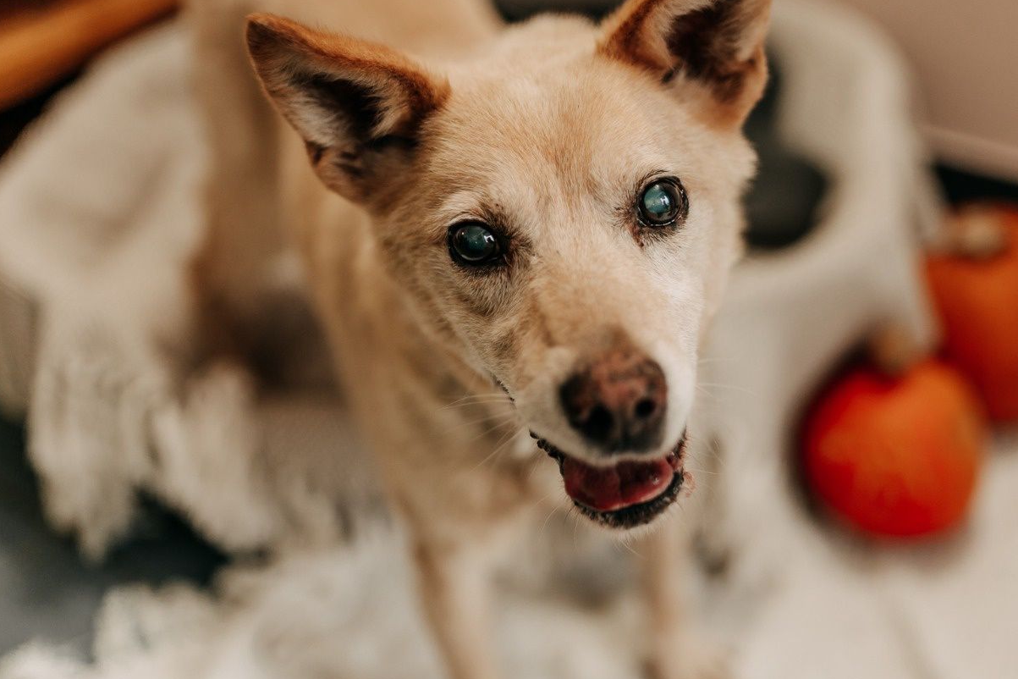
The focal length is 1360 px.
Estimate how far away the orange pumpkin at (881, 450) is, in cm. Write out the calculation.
Edges: (800, 451), (983, 451)
Physical size ≈ 9.4 cm
Apparent size = 983 - 800 = 183 px
Depth = focal length · physical size / apparent size = 1360 · 9.4 / 183 = 69.9 cm
